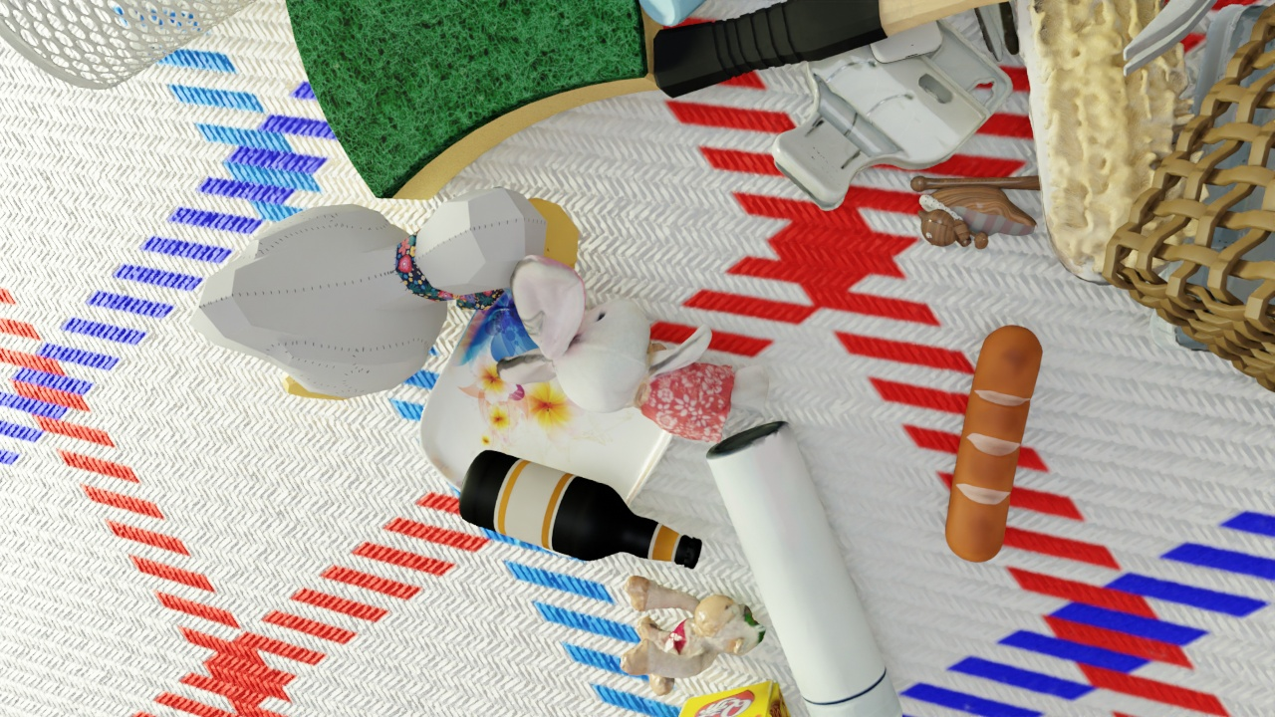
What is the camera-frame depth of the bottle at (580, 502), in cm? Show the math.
Edge pixels: (464, 482), (700, 554)
True span parallel to the image plane: about 18.5 cm
Span in the image = sqrt((700 - 464)^2 + (554 - 482)^2) = 247 px
Focal length: about 910 px
Distance = focal length * true span / span in the image = 910 * 18.5 / 247 = 68.2 cm
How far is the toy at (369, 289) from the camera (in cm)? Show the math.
Edge pixels: (193, 323), (555, 235)
True span parallel to the image plane: about 26.5 cm
Span in the image = sqrt((555 - 193)^2 + (323 - 235)^2) = 373 px
Distance = focal length * true span / span in the image = 910 * 26.5 / 373 = 64.7 cm
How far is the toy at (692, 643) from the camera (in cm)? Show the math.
Edge pixels: (636, 632), (764, 632)
True span parallel to the image plane: about 9.6 cm
Span in the image = 764 - 636 = 128 px
Distance = focal length * true span / span in the image = 910 * 9.6 / 128 = 68.2 cm
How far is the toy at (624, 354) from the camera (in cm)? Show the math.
Edge pixels: (514, 306), (765, 398)
True span parallel to the image plane: about 18.6 cm
Span in the image = sqrt((765 - 514)^2 + (398 - 306)^2) = 267 px
Distance = focal length * true span / span in the image = 910 * 18.6 / 267 = 63.4 cm
